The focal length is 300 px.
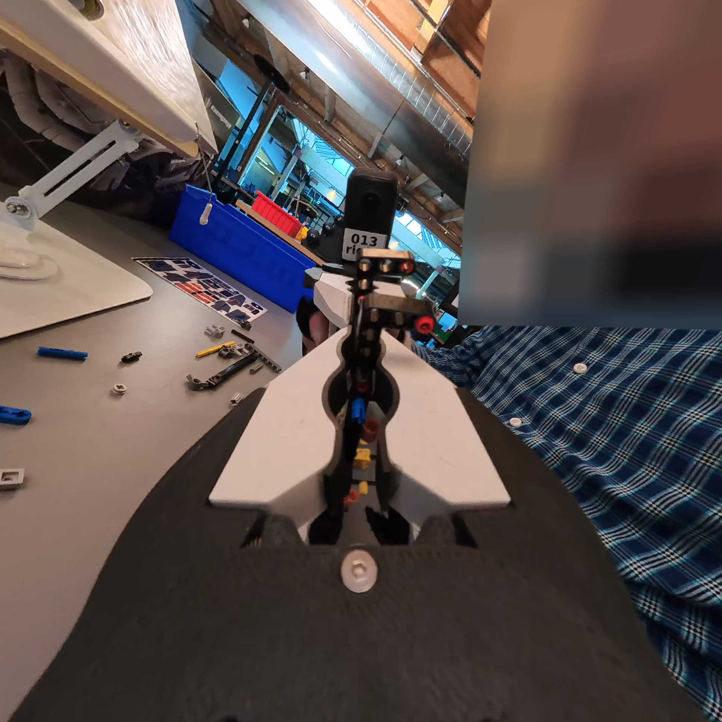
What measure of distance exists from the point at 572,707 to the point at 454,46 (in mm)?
4011

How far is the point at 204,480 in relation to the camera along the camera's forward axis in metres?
0.067

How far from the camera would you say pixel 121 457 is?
0.173 m

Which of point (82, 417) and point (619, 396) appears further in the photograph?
point (619, 396)

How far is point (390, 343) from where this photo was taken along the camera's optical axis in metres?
0.118

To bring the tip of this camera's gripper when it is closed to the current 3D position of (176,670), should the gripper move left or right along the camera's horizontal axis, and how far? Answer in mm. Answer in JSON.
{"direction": "left", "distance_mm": 24}

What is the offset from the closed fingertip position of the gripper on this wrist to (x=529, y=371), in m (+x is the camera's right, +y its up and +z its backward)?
(0.181, -0.027, -0.174)

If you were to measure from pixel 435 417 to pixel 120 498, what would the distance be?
170mm

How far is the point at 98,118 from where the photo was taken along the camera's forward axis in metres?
0.387

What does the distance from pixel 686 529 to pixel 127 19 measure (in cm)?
50.7

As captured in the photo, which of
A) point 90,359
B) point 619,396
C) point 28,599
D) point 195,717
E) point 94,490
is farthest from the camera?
point 619,396

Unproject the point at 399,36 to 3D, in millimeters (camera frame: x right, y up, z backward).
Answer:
(426, 3581, -3345)

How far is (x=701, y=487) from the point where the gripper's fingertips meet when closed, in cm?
22.0

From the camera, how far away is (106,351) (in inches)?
9.18

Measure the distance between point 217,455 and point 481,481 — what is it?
62 mm

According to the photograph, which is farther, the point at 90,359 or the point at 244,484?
the point at 90,359

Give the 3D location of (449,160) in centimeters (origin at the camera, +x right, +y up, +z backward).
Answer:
(113.9, 257.4, -387.9)

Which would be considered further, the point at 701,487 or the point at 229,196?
the point at 229,196

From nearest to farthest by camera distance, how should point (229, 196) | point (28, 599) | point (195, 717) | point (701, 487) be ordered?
point (195, 717), point (28, 599), point (701, 487), point (229, 196)

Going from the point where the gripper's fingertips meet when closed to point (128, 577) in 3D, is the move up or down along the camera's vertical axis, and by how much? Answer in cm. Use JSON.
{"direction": "down", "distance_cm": 5.2}

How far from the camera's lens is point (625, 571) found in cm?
18.4

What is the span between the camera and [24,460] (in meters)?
0.144

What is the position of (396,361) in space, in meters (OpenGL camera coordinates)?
(0.012, 0.000, -0.106)

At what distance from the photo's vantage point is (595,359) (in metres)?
0.276

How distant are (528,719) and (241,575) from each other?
4.2cm

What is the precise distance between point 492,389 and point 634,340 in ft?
0.450

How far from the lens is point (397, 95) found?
3.558 meters
